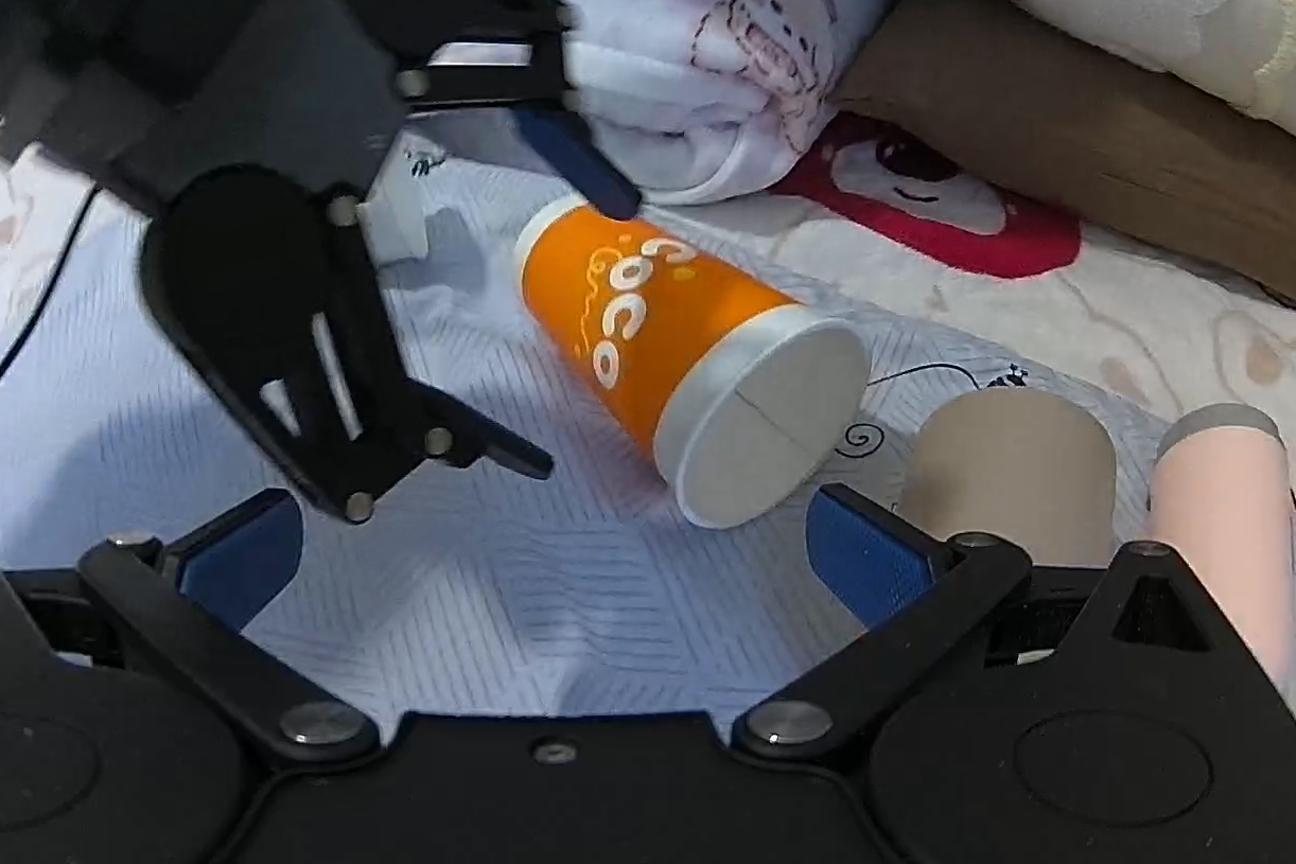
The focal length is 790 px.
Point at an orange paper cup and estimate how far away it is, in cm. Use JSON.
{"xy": [716, 371], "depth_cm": 22.9}
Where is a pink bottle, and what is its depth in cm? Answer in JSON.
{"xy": [1205, 490], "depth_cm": 19.6}
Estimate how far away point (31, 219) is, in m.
0.495
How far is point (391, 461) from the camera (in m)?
0.182
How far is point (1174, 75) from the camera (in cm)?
32.0
